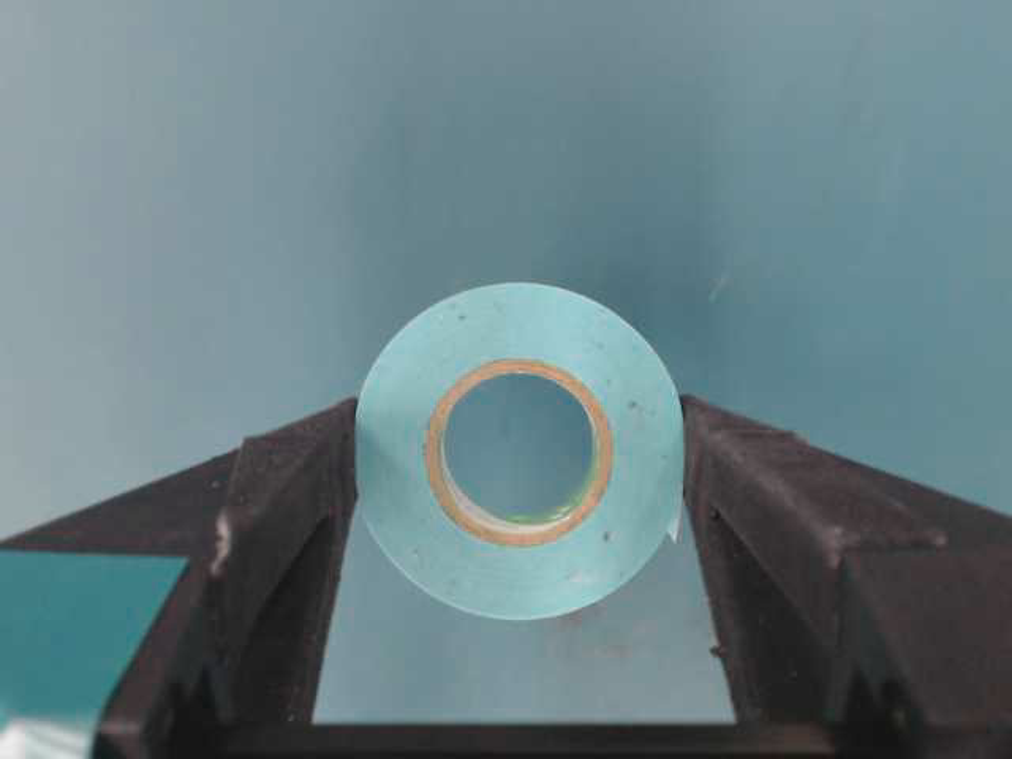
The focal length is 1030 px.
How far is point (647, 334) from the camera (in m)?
0.214
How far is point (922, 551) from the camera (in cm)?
9.1
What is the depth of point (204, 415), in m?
0.214
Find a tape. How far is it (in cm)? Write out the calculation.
Location: (490, 565)
Edge pixels: (519, 283), (519, 619)
Size in pixels = 619 − 283 = 336 px
Actual size ≈ 5.3 cm
Depth = focal length × actual size / size in pixels = 1030 × 5.3 / 336 = 16.2 cm
